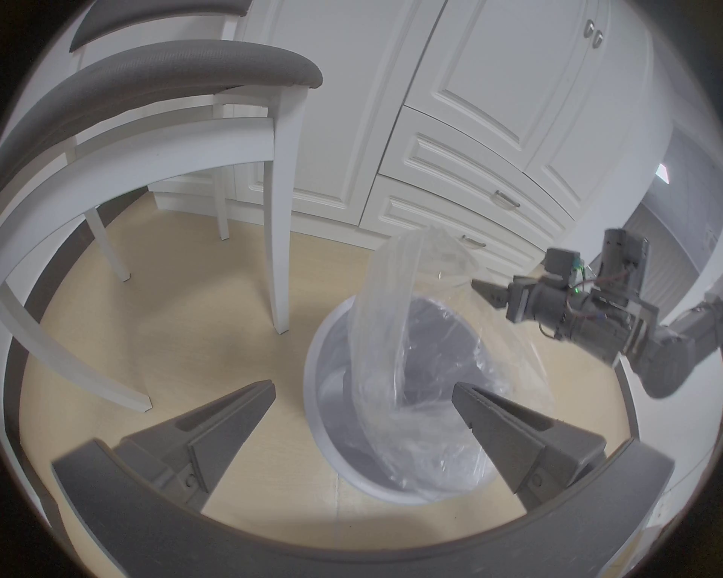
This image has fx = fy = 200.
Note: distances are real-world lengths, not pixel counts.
distance between pixel column 196, row 261 and pixel column 281, row 183 ... 467 mm
distance between pixel column 288, row 385 and pixel column 474, row 145 ... 704 mm
distance between pixel column 481, row 189 and pixel column 211, row 374 ... 804 mm
more distant: pixel column 211, row 374 or pixel column 444, row 157 ... pixel column 444, row 157
pixel column 481, row 189 distance from viewpoint ... 473 mm
camera depth of pixel column 474, row 145 ... 383 mm
more distant: pixel column 288, row 385 or pixel column 281, row 183 ... pixel column 288, row 385
pixel column 196, row 261 observed depth ... 442 mm
